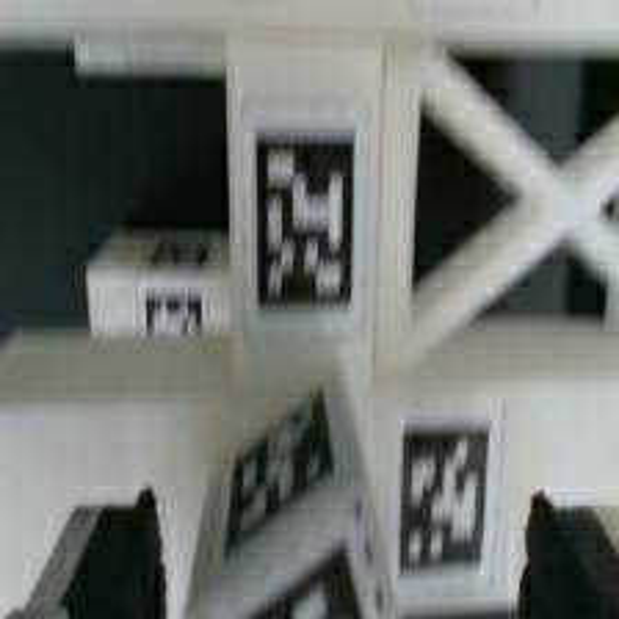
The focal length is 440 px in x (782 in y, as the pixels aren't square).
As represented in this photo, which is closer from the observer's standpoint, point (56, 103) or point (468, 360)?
point (468, 360)

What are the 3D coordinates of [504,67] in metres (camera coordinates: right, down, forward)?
(0.079, -0.056, 0.183)

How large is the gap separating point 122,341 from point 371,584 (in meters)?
0.073

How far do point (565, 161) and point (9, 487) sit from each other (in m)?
0.207

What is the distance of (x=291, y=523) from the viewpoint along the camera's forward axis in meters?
0.067

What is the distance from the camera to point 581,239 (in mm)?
104

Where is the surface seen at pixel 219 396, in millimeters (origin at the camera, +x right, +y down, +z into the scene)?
(-20, 11, 92)

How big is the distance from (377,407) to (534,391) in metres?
0.036

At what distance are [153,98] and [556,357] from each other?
0.501 feet

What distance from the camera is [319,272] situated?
0.091 meters

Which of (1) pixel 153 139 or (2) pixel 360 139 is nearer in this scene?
(2) pixel 360 139

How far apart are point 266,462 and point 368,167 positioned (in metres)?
0.039

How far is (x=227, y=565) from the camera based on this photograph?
6.8 centimetres

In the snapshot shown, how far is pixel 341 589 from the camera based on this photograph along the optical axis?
0.217 feet

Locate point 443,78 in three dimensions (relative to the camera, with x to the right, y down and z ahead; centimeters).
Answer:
(2.8, -2.8, 9.6)

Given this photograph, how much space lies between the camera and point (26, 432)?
9.0 cm

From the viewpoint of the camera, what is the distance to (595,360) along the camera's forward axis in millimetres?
105

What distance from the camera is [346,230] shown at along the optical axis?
0.296ft

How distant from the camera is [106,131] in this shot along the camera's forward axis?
178 mm

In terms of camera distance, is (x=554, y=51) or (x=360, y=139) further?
(x=554, y=51)

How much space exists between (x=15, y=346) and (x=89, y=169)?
0.085 m
